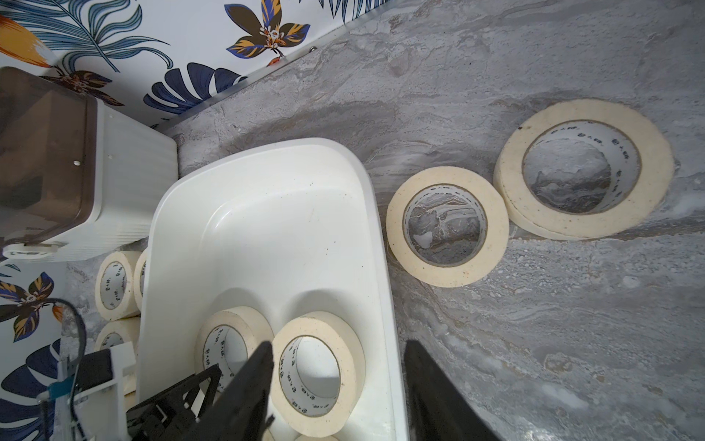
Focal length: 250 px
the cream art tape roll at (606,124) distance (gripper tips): 0.29 meters
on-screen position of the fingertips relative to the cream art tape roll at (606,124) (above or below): below
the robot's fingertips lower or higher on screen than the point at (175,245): lower
